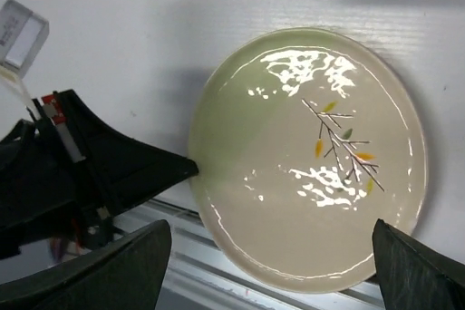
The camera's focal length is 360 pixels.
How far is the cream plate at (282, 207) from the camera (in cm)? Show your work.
True size ~ 21.3 cm
Edges: (296, 29), (319, 292)
Apparent size = sqrt((319 - 296)**2 + (292 - 29)**2) = 264 px
Distance = focal length * true size / apparent size = 360 * 21.3 / 264 = 29.0 cm
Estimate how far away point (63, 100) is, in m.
0.247
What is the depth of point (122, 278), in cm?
10.8
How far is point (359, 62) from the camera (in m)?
0.259
